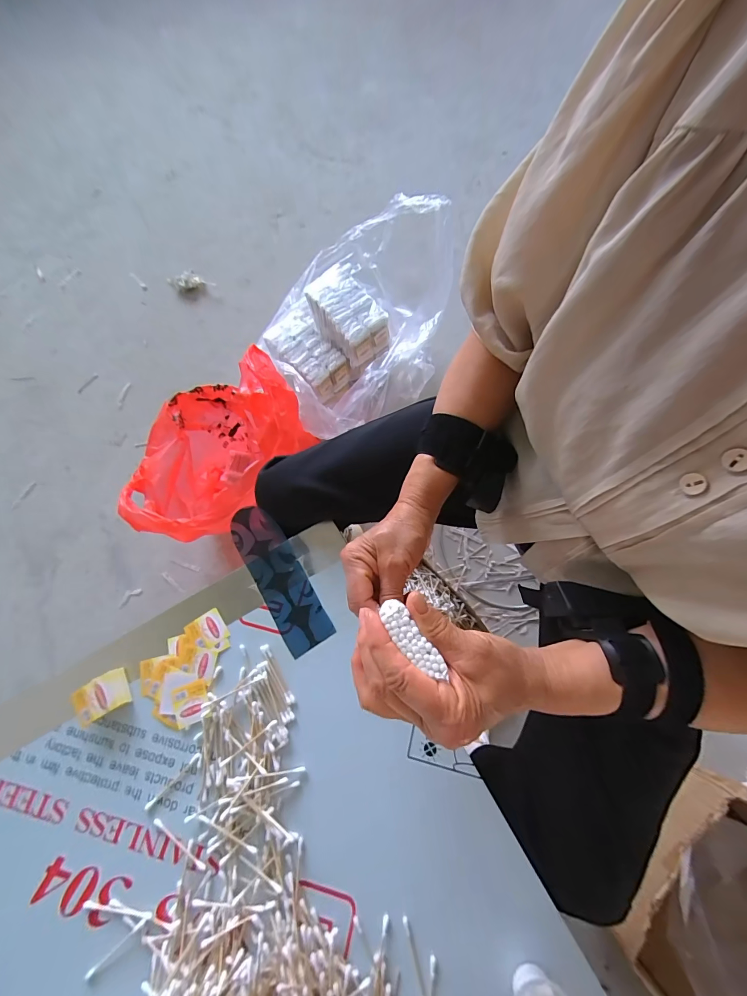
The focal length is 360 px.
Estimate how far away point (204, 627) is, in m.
0.44
